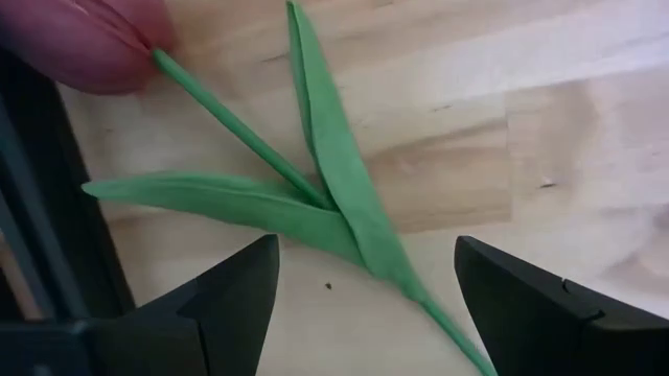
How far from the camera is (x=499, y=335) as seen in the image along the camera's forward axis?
0.270 ft

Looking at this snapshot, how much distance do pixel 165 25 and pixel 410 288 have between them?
0.11 m

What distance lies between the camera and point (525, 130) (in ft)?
0.34

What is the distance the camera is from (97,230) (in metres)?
0.12

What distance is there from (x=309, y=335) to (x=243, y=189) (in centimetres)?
6.5

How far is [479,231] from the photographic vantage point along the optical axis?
4.48 inches

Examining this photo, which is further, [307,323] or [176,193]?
[307,323]

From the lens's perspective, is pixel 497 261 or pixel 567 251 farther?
pixel 567 251

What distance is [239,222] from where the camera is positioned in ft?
0.36

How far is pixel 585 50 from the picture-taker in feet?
0.31

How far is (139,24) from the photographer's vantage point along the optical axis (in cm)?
9.1

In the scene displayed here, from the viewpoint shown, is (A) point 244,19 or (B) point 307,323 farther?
(B) point 307,323

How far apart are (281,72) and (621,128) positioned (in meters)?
0.10

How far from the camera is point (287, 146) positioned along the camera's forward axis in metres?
0.11

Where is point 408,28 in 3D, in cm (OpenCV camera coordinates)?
(2.0, -4.7, 9.7)

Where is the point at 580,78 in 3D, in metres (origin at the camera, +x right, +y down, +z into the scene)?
(0.071, -0.033, 0.098)

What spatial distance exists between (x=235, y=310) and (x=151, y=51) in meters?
0.08

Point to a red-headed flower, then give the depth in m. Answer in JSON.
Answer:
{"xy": [94, 47], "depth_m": 0.086}
